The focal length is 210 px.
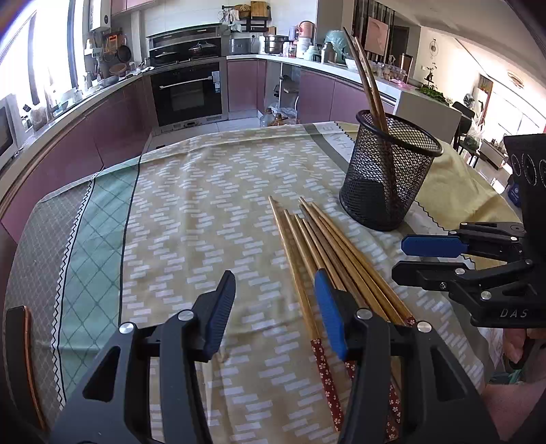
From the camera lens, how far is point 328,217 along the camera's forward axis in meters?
0.198

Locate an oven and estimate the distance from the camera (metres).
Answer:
[188,92], 1.782 metres

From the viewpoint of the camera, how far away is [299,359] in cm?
11.3

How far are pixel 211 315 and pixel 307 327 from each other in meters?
0.078

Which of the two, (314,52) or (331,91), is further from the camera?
(314,52)

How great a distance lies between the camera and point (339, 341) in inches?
2.65

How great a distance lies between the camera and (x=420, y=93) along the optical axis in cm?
65.6

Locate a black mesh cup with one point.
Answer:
(392, 171)

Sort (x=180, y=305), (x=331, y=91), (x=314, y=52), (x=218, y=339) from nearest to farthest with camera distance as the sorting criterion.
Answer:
1. (x=218, y=339)
2. (x=180, y=305)
3. (x=331, y=91)
4. (x=314, y=52)

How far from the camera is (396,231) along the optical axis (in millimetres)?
190

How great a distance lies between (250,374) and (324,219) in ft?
0.484

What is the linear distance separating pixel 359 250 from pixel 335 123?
0.911 ft

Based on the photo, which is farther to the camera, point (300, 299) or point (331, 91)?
point (331, 91)

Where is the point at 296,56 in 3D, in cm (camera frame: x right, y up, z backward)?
(18.8, 139.4, -136.5)

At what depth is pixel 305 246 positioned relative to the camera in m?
0.173

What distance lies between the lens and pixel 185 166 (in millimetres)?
251

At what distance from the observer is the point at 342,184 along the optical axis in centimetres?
23.8

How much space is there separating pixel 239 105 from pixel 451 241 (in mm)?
2448

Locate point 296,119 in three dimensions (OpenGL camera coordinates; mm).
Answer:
(160, 735, -1388)

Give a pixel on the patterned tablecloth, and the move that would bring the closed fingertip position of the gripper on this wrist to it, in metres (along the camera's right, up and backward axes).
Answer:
[205, 205], offset (-0.069, 0.051, -0.073)
